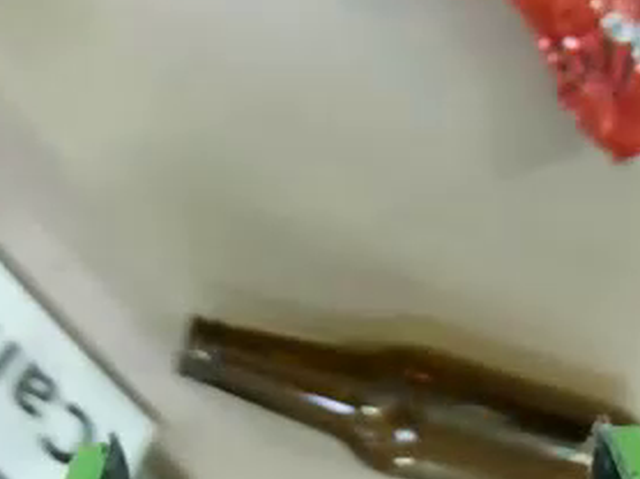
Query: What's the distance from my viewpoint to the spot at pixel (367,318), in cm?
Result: 33.9 cm.
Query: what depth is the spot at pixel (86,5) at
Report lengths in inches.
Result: 11.5 in.
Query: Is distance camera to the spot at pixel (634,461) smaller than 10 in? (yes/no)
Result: Yes.
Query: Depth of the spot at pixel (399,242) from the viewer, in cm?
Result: 32.5 cm.
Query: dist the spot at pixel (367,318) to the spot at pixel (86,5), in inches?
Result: 6.5 in.
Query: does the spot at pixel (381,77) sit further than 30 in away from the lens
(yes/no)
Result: No.
